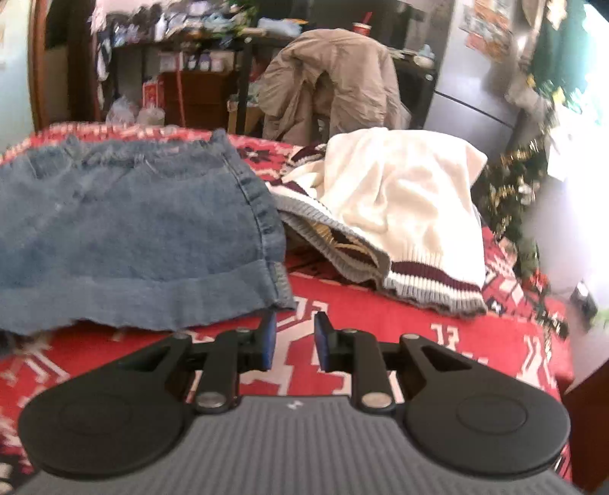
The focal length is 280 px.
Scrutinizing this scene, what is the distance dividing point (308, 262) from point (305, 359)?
9.1cm

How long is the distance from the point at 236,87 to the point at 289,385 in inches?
70.62

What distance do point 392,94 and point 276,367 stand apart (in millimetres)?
954

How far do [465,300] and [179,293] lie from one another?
23.0 centimetres

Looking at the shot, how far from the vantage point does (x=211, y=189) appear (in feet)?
0.870

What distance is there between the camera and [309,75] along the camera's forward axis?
86.1 centimetres

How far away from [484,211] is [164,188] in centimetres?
131.9

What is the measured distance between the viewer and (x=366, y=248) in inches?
8.71

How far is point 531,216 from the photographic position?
95.6cm

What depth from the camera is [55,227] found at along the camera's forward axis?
206 mm

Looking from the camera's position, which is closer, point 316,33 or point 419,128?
point 316,33

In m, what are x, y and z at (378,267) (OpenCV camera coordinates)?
(0.068, 0.015, 0.219)

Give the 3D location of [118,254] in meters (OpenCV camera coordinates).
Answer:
(-0.141, 0.004, 0.198)

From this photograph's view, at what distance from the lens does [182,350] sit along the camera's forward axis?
0.078 meters

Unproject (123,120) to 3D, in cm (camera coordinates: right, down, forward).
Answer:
(-125.8, -95.0, 165.8)

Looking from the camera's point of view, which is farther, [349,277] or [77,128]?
[77,128]

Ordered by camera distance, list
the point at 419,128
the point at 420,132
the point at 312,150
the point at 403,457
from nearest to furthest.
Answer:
the point at 403,457 < the point at 420,132 < the point at 312,150 < the point at 419,128

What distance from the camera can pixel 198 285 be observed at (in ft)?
0.605

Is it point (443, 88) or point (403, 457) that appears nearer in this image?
point (403, 457)

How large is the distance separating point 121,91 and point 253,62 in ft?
4.264

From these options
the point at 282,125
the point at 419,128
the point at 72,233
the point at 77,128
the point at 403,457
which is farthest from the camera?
the point at 419,128

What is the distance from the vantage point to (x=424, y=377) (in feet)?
0.202

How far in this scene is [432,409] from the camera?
4.8cm
